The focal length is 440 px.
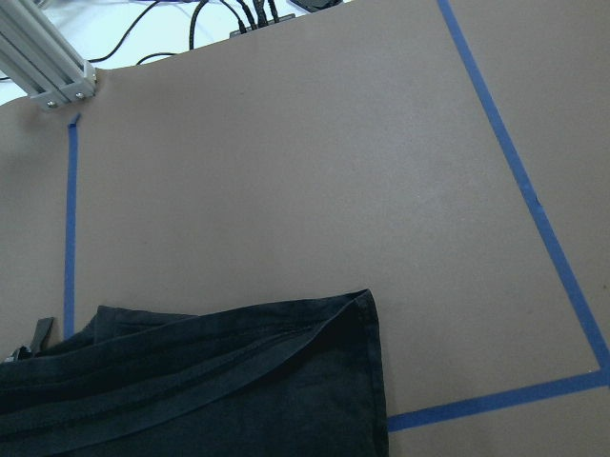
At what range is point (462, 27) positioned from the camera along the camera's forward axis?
423 mm

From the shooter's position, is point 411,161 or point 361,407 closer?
point 361,407

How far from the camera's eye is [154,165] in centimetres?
42.6

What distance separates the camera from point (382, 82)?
1.363 feet

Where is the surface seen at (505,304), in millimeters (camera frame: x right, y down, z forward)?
(145, 56, 320)

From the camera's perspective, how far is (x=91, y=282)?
1.282 feet

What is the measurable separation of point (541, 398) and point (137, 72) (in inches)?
18.82

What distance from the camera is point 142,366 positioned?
0.345 meters

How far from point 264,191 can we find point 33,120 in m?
0.284

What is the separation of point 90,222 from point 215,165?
0.428 feet

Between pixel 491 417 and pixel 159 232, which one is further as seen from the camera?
pixel 159 232

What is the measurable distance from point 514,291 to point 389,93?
0.206 metres

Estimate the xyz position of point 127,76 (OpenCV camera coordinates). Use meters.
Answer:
(-0.194, -0.163, 0.477)

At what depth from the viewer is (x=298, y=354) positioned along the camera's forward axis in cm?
32.9

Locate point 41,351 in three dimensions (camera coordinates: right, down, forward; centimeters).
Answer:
(-22.4, 10.6, 37.2)

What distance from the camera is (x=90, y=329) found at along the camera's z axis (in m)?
0.370

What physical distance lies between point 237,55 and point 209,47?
0.122 ft

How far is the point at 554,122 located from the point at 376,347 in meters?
0.239

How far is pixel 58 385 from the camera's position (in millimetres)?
352

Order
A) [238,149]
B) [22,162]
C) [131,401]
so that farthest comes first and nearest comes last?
1. [22,162]
2. [238,149]
3. [131,401]

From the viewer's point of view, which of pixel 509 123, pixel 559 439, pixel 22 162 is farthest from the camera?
pixel 22 162

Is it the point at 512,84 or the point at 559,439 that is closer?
the point at 559,439

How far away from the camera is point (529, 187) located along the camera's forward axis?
350 millimetres
